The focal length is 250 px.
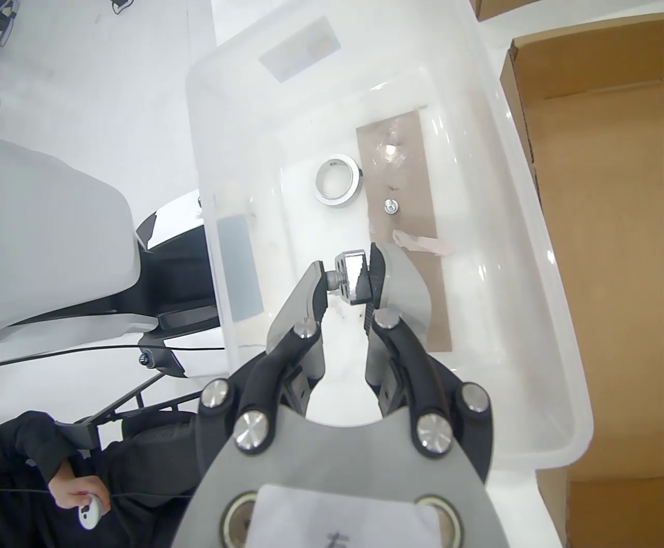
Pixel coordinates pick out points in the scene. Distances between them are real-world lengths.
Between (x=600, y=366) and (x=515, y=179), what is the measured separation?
0.172 meters

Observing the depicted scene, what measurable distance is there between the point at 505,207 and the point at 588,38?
4.36 inches

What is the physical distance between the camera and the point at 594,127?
17.6 centimetres

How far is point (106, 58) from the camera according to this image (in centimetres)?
138.9

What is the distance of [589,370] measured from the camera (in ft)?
0.580

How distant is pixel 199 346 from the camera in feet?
2.524

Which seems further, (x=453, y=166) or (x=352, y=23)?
(x=453, y=166)

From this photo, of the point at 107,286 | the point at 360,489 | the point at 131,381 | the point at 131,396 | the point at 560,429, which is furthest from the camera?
the point at 131,381

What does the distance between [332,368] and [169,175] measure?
57.51 inches

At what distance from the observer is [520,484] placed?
19.3cm

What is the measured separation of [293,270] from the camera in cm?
26.4

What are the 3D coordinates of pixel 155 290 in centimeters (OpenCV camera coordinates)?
(-50.0, 8.2, 65.3)

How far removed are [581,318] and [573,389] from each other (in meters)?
0.101

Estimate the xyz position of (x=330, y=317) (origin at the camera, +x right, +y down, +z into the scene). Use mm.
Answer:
(-7, 57, 250)

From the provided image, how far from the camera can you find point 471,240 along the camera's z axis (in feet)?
0.692

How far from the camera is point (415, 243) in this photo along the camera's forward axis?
8.88 inches

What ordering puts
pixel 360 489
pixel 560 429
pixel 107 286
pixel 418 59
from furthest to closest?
pixel 107 286, pixel 418 59, pixel 560 429, pixel 360 489

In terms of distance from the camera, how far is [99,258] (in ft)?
0.881

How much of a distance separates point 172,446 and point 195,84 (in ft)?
2.714

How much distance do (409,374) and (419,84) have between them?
0.254 meters

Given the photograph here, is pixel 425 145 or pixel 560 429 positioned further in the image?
pixel 425 145

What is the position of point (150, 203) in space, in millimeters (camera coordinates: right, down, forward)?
(-1027, -314, 1304)
